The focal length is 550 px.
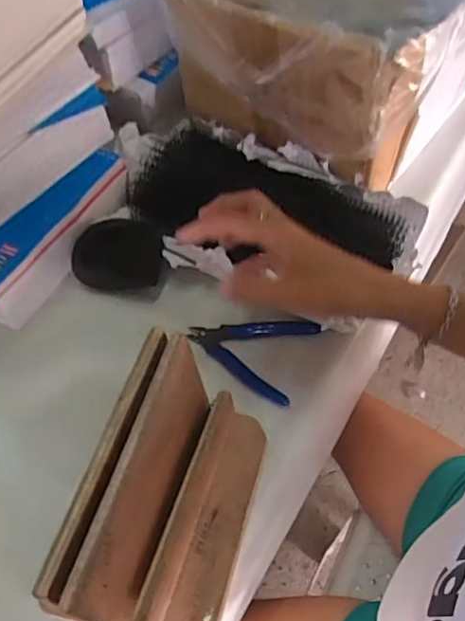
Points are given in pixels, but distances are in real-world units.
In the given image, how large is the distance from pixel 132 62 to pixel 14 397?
0.38m

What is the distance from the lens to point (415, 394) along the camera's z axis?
4.289 feet

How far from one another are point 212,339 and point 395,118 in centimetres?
25.7

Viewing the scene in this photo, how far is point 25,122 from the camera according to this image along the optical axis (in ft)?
1.80

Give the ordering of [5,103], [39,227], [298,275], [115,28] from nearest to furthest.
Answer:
[298,275] → [5,103] → [39,227] → [115,28]

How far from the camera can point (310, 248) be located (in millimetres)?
430

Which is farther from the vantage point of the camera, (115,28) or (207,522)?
(115,28)

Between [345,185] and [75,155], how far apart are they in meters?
0.26

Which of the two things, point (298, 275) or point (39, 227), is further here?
point (39, 227)

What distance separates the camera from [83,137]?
60.4 centimetres

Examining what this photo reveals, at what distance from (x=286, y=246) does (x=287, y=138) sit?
214 millimetres

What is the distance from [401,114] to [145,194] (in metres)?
0.27

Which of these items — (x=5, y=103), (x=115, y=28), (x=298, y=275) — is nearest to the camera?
(x=298, y=275)

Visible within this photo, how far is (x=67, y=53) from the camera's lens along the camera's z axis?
1.785 ft

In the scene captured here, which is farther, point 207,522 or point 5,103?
point 5,103

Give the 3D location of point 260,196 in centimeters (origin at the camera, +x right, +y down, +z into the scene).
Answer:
(2.5, -7.9, 46.3)

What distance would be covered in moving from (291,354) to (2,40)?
1.048ft

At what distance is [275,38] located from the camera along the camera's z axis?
554mm

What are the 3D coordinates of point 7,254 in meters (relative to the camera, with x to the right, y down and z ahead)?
(-0.199, -0.038, 0.553)

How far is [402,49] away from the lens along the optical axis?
0.49 m

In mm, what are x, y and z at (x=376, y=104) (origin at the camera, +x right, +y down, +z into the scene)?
(128, -165, 525)

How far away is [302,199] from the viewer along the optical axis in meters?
0.61

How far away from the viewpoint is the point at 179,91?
0.70 metres
